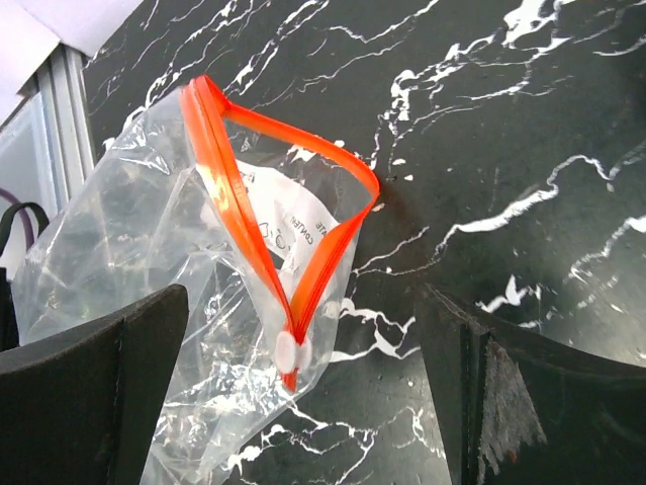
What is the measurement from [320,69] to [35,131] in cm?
38.1

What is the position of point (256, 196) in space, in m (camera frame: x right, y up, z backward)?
(-0.045, 0.031, -0.269)

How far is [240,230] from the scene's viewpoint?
14.1 cm

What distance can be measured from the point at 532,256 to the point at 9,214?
39.7cm

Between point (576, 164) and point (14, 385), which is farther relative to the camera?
point (576, 164)

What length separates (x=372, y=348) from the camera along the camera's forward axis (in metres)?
0.221

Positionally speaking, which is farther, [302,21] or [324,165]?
[302,21]

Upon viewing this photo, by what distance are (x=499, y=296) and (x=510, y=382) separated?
12.3 cm

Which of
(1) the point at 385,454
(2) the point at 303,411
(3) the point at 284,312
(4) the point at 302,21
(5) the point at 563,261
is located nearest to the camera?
(3) the point at 284,312

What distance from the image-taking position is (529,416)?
73mm

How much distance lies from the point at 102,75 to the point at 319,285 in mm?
376

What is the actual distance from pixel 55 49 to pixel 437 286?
1.672 feet

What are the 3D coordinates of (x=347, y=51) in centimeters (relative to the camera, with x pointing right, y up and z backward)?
(1.6, 12.4, -25.7)

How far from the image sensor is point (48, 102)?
451 mm

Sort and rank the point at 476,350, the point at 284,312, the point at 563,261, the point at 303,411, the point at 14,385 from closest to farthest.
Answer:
the point at 14,385
the point at 476,350
the point at 284,312
the point at 563,261
the point at 303,411

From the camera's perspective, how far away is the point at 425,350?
13.8 centimetres

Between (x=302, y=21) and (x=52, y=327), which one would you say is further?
(x=302, y=21)

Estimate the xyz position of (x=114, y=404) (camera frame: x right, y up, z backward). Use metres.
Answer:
(-0.049, -0.038, -0.093)

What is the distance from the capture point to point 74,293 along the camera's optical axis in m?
0.235

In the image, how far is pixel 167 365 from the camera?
0.127m

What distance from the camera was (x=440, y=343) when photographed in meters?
0.122

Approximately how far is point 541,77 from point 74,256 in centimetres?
27.4

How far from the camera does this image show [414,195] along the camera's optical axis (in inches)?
8.72
